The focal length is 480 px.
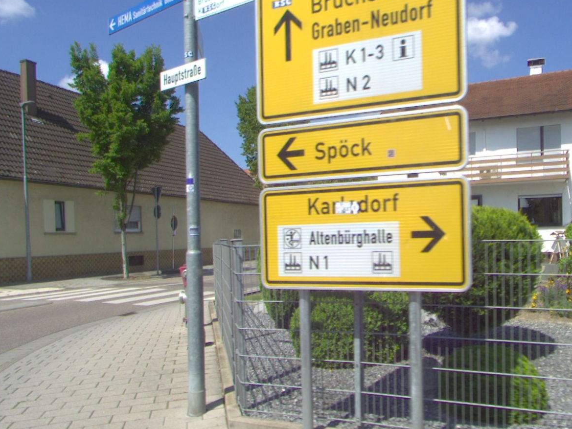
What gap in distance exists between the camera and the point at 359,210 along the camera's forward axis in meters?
3.12

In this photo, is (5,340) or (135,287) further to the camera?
(135,287)

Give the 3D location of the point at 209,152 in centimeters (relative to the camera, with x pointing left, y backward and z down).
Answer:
(511, -3394, -400)

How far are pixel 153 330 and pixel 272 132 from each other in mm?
5513

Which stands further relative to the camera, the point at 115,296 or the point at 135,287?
the point at 135,287

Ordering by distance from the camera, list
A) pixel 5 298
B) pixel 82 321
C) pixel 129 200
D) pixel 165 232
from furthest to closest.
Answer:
pixel 165 232, pixel 129 200, pixel 5 298, pixel 82 321

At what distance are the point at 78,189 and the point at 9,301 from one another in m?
9.05

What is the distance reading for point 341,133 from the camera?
2957mm

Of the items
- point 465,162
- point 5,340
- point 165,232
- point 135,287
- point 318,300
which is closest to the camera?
point 465,162

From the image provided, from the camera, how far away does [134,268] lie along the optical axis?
2438 cm

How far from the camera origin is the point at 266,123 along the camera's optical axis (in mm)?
3475

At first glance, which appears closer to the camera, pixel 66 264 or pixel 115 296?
pixel 115 296

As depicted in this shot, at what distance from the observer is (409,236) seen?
273 cm

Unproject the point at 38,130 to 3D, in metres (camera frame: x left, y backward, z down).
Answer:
(10.52, -22.53, -3.46)

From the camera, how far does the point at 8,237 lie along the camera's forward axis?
63.4 ft

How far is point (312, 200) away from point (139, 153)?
18347 millimetres

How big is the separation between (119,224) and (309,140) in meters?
19.1

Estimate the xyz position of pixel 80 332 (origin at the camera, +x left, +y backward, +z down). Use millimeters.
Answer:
(3431, -8521, 1928)

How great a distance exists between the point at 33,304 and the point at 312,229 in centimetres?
1129

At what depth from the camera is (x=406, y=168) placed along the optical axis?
277 cm

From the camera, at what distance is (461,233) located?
2.59 meters

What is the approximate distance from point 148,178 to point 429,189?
2485cm

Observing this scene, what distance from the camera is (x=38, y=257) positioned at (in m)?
20.2
